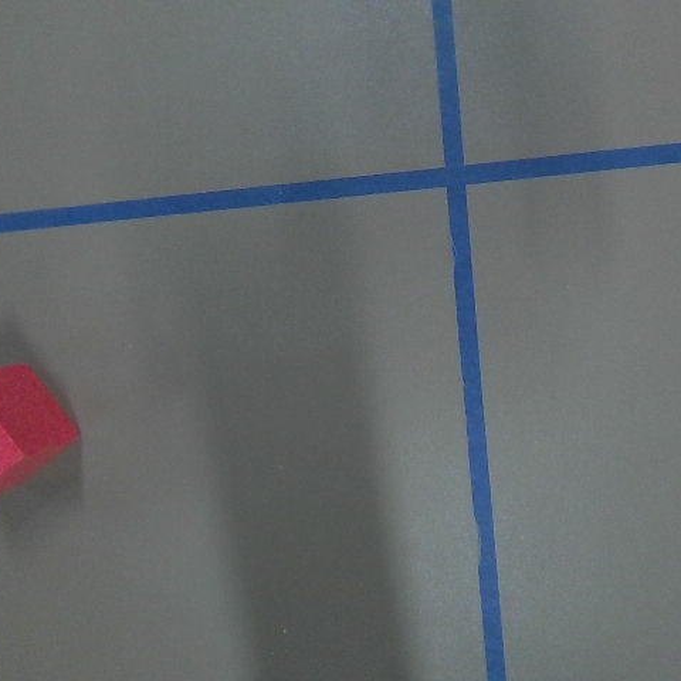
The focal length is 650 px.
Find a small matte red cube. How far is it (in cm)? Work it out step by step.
Location: (14, 426)
Opposite edges: (17, 365), (17, 484)
Span in the image = 484 - 365 = 119 px
Physical span ≈ 6.2 cm
Distance from the camera = focal length × physical span / span in the image = 650 × 6.2 / 119 = 33.9 cm
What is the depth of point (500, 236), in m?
0.342
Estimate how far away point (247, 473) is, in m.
0.357
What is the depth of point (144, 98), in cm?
34.8
